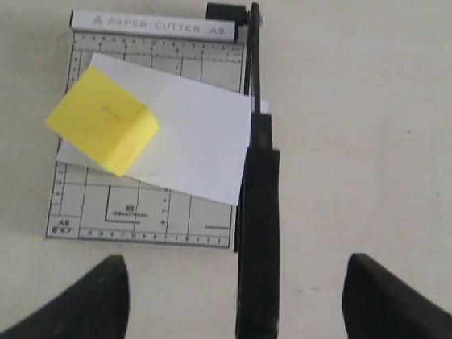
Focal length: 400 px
Q1. Could you estimate how far the paper near [97, 117] is from the camera?
A1. 32.7 centimeters

Q2. Is the paper near [97, 117] on the gripper's line, within 5 centimeters? Yes or no?
A2. No

